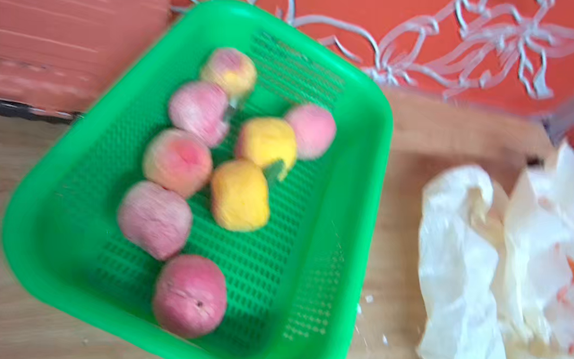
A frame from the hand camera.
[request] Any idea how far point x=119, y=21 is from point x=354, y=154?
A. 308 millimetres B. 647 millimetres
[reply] A
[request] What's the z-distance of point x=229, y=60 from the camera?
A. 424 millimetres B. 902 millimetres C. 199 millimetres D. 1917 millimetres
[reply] A
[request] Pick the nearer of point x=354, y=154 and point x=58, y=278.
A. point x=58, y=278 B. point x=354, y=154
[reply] A
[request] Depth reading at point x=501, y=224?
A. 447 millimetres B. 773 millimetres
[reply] A
